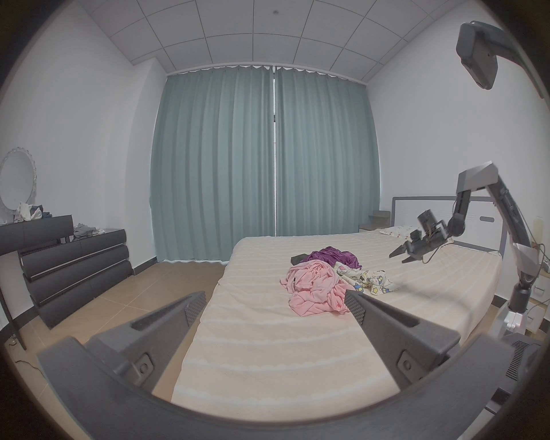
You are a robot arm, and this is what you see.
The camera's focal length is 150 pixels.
The distance from the camera to the surface at (x=255, y=218) is 1.82 m.
The surface at (x=217, y=217) sits 1.80 m from the camera.
The surface at (x=333, y=344) lies at roughly 0.28 m from the camera.
The distance from the camera to the surface at (x=188, y=135) is 1.62 m.
The range from the camera to the surface at (x=231, y=170) is 1.73 m.
The vector from the surface at (x=217, y=217) to the surface at (x=333, y=344) has a length of 1.78 m.
The picture puts the surface at (x=161, y=166) at a depth of 1.63 m.
As the crow flies, the surface at (x=161, y=166) to the surface at (x=188, y=135) is 0.55 m.
